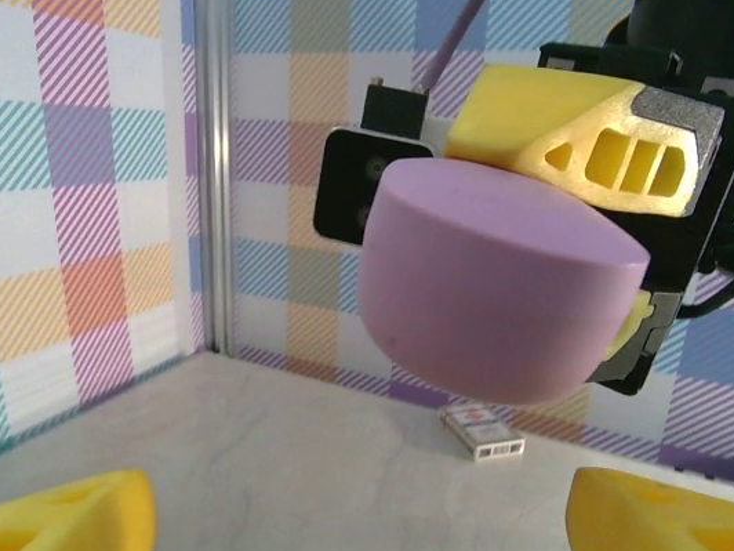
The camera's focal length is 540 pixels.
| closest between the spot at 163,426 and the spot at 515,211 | the spot at 515,211 |
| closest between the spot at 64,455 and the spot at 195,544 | the spot at 195,544 |
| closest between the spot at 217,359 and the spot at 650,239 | the spot at 650,239 |
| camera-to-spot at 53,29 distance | 57 centimetres |
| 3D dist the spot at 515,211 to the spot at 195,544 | 45 centimetres |
